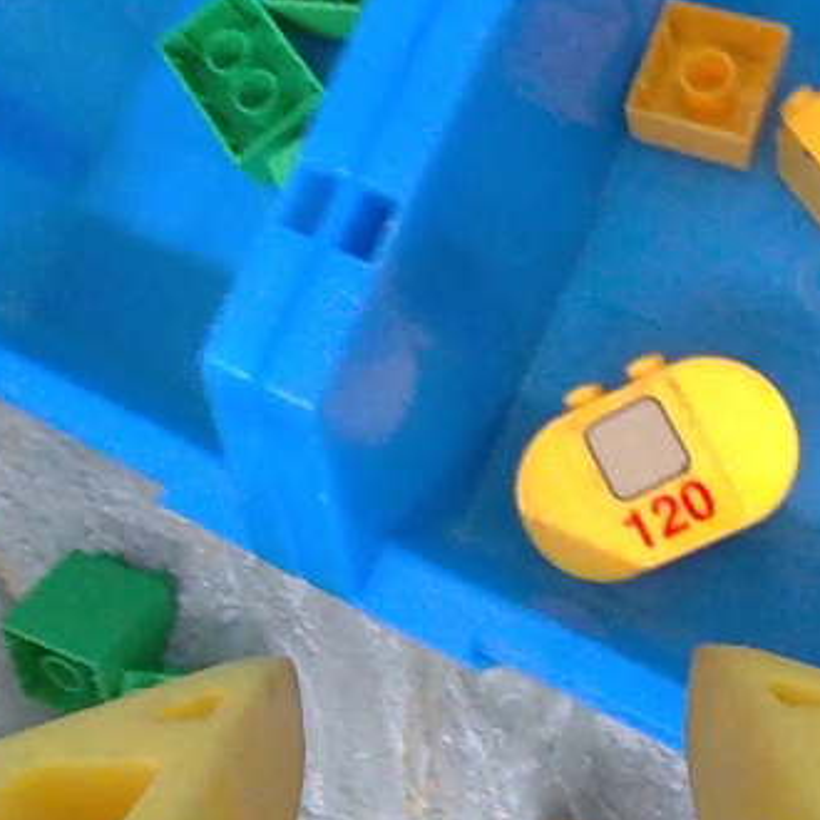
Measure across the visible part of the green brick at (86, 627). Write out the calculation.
Real size ≈ 4.3 cm
Edge pixels: (12, 654), (176, 596)
Size in the image = √((176 - 12)² + (654 - 596)²) = 174 px
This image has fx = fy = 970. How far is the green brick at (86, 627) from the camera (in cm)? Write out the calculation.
Depth = focal length × real size / size in the image = 970 × 4.3 / 174 = 24.0 cm
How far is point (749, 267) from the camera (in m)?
0.249
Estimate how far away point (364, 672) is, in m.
0.254
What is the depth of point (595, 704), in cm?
18.9
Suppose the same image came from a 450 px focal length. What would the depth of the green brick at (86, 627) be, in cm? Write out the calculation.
Depth = focal length × real size / size in the image = 450 × 4.3 / 174 = 11.1 cm
